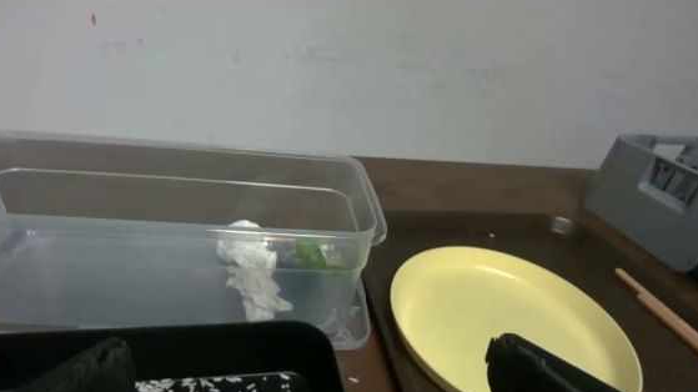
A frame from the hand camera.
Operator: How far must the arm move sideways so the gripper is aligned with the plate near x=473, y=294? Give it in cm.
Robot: 14.9 right
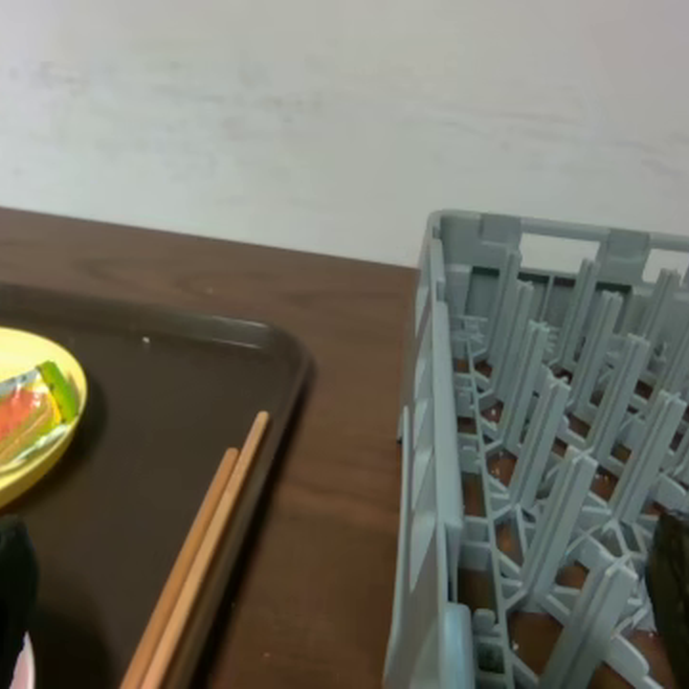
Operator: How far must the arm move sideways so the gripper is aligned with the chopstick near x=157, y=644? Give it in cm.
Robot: 7.0 left
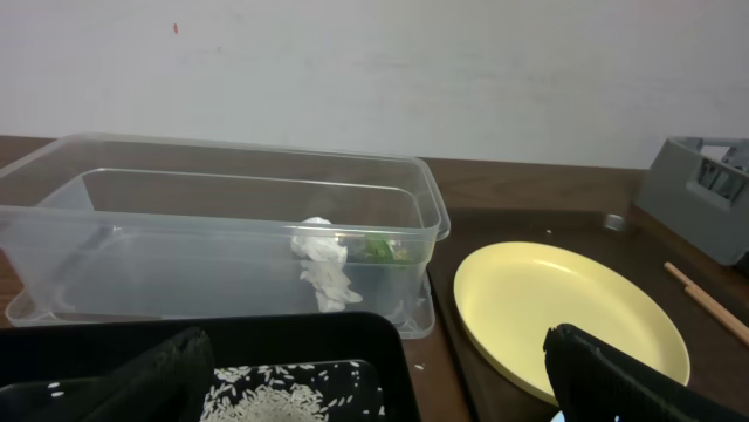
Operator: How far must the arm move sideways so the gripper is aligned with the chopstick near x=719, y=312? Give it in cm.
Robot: 32.5 right
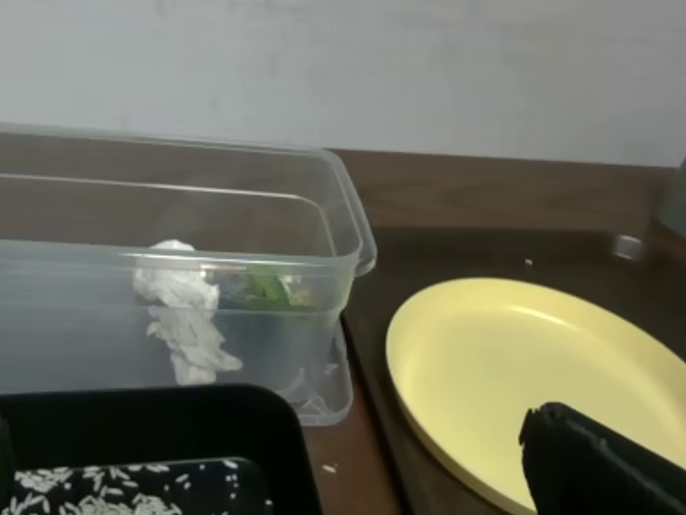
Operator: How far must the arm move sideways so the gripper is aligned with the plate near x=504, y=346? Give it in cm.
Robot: 15.1 right
